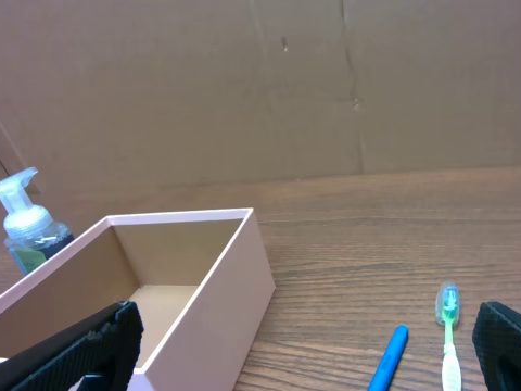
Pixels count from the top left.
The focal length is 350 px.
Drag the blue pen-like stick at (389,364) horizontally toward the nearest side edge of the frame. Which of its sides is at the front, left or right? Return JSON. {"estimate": "right"}
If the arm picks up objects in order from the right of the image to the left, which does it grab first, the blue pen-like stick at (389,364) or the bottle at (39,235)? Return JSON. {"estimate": "the blue pen-like stick"}
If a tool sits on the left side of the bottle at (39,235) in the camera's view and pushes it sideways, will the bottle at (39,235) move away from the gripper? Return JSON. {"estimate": "no"}
